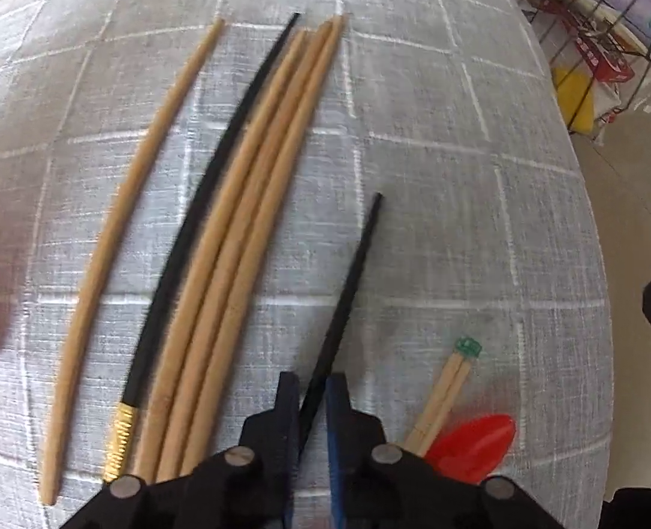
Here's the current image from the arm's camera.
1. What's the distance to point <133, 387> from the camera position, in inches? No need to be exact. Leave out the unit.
4
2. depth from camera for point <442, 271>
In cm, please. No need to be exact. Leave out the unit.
14
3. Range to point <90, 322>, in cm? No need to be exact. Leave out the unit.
12
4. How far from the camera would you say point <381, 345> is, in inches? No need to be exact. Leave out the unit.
5
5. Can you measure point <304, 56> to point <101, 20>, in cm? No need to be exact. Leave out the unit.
13
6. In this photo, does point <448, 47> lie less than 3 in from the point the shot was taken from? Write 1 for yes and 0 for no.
0
